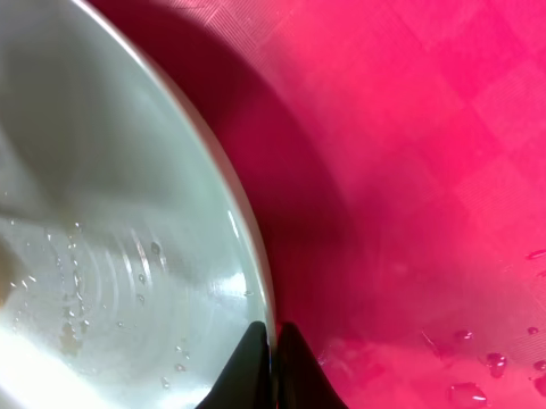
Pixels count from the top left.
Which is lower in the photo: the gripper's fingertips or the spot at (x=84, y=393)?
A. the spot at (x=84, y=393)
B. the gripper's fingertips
A. the spot at (x=84, y=393)

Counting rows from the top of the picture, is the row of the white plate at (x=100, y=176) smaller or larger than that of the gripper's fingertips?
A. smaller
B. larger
A. smaller

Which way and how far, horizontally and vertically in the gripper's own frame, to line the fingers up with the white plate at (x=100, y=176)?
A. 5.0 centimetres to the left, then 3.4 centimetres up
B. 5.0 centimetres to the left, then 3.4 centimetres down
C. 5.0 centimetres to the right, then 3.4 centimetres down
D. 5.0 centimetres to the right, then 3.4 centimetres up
A. 5.0 centimetres to the left, then 3.4 centimetres up

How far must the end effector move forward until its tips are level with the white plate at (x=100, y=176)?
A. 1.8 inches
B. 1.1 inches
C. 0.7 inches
B. 1.1 inches

